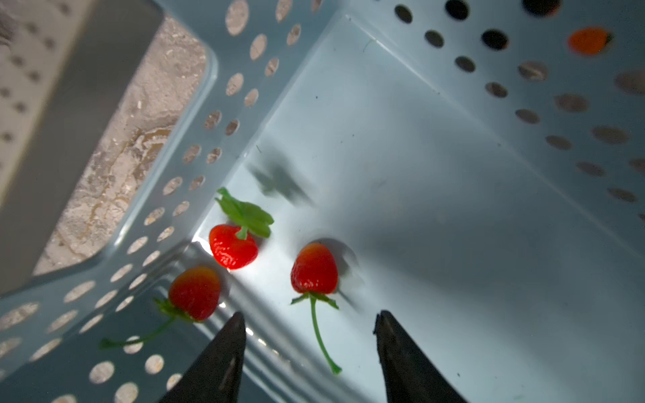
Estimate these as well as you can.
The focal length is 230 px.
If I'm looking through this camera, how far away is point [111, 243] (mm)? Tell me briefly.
85 mm or so.

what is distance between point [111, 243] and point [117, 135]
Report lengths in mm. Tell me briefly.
About 74 mm apart.

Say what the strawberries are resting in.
The strawberries are in a light blue plastic basket with round holes in its sides.

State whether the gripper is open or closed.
The gripper is open, with a gap between its two black fingers.

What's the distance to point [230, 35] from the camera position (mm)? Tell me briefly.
Approximately 68 mm.

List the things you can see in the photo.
There are red strawberries with green leaves and stems, a light blue basket with holes, black gripper fingers and part of a stone-like floor.

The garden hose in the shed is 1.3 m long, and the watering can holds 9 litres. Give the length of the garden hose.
1.3 m

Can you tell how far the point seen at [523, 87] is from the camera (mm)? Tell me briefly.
80 mm, roughly.

